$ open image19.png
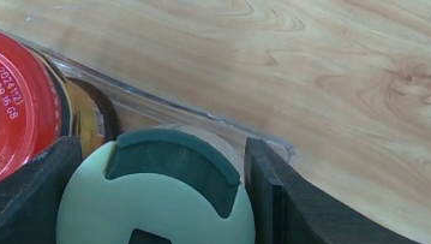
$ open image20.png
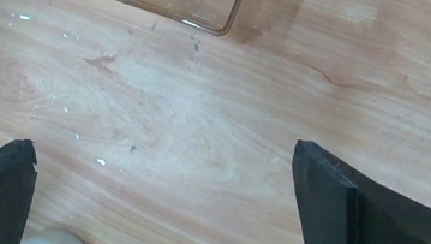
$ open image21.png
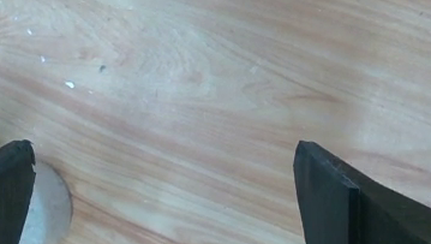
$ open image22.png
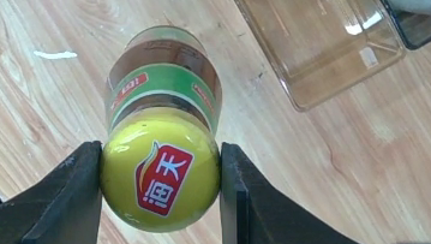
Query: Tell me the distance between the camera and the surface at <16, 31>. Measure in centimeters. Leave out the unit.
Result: 39.3
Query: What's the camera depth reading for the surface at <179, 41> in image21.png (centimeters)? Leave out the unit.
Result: 31.9
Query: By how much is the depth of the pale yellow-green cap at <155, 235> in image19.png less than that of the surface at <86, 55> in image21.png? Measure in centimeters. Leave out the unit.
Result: 21.3
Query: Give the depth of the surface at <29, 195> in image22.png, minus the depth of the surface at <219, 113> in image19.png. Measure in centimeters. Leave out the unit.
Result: -20.6
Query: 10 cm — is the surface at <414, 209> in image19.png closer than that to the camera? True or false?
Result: False.
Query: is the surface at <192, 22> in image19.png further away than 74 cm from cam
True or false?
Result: False.
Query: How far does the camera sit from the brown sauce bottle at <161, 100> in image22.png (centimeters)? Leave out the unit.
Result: 15.3
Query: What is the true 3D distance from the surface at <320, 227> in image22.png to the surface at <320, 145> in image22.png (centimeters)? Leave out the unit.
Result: 34.2
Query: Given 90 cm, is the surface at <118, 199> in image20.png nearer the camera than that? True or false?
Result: True.
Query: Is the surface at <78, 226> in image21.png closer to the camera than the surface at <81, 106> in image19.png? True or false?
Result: False.
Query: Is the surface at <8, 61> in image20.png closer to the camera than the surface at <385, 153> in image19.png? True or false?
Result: False.
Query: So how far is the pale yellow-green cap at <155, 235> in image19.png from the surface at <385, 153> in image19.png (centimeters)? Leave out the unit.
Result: 21.4
